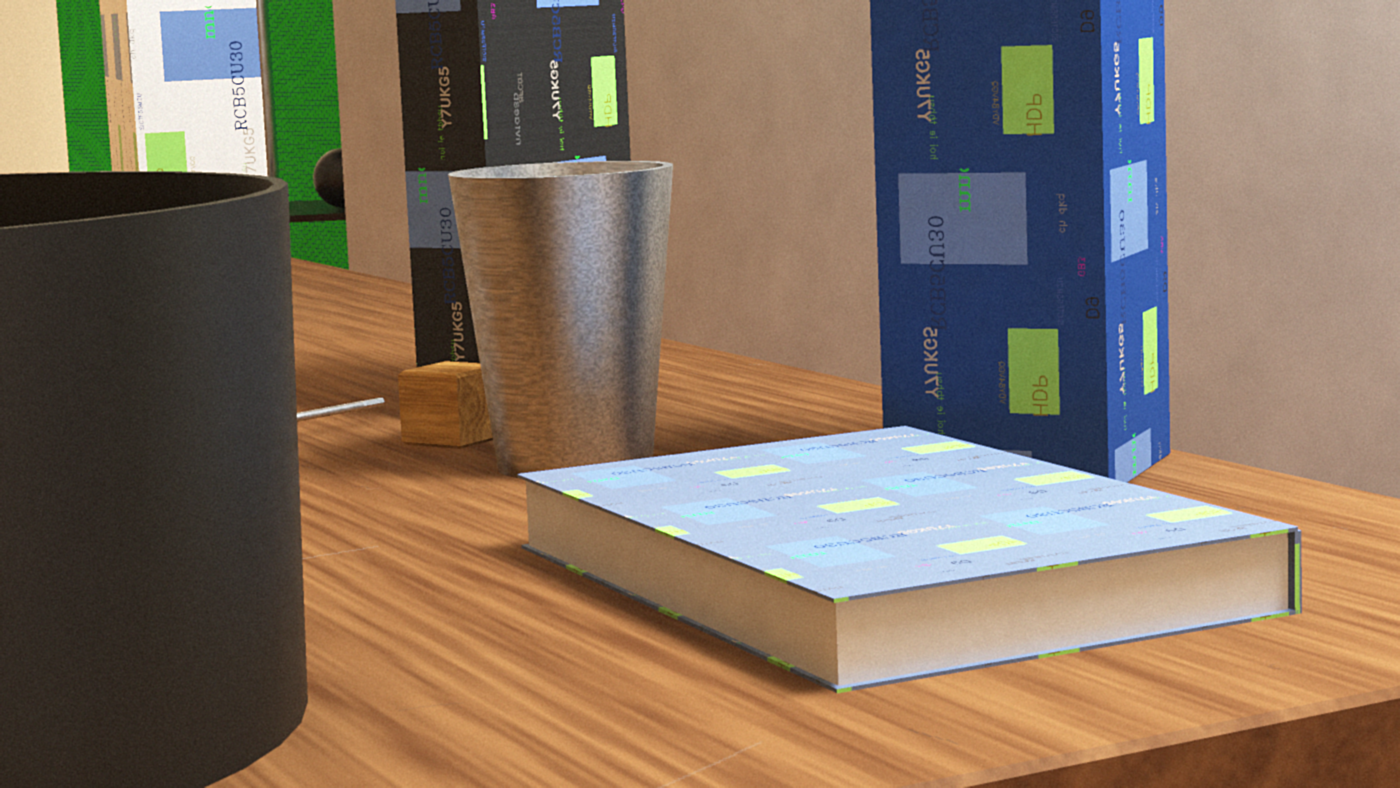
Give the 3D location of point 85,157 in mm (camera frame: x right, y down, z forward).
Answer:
(-1423, -548, 6010)

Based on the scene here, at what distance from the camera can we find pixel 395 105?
2.232 meters

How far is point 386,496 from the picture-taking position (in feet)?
2.678

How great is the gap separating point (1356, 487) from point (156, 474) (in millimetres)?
798

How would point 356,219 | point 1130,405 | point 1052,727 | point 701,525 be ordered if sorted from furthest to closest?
point 356,219
point 1130,405
point 701,525
point 1052,727

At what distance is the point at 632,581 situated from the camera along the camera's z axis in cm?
66.5

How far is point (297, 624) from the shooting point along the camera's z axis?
556mm

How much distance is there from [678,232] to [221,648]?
126.9 centimetres

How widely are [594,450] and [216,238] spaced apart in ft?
1.084

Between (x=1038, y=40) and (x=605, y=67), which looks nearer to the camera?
(x=1038, y=40)

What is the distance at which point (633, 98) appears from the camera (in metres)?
1.814

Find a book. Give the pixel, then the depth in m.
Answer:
(907, 553), 0.604 m

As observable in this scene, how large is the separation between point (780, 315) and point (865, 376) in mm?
108

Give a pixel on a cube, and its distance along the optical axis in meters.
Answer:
(444, 406), 0.897 meters

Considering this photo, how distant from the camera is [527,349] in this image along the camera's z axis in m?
0.822

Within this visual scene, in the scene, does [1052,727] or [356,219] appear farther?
[356,219]

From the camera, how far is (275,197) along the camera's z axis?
0.538 m

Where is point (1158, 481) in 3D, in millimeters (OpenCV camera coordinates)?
(139, 27, 789)

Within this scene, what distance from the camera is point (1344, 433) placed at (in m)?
1.189
